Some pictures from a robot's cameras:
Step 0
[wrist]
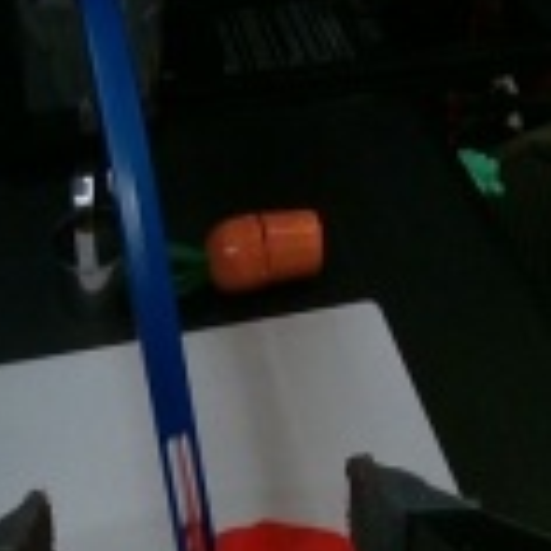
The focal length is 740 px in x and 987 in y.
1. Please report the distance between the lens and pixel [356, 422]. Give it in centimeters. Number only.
43.2
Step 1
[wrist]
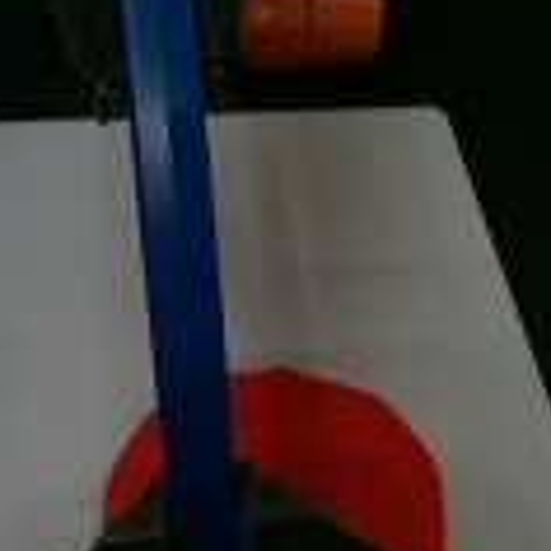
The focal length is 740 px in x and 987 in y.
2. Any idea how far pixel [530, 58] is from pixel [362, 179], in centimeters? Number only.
13.4
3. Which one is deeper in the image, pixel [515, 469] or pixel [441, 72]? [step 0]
pixel [441, 72]
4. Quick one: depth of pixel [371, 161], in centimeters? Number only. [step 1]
37.6
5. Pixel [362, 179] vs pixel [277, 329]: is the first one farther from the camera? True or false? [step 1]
True
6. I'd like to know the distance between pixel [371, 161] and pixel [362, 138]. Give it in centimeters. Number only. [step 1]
1.3
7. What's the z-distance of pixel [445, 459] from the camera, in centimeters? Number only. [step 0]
42.1
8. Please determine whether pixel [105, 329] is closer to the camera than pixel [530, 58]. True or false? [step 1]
True
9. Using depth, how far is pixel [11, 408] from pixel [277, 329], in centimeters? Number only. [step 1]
11.3
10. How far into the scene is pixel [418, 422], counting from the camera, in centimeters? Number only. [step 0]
43.5
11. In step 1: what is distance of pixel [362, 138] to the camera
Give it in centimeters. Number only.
38.4
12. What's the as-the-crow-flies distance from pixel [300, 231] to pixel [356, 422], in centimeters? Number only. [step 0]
11.4
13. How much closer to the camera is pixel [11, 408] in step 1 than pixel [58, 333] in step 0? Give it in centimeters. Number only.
19.5
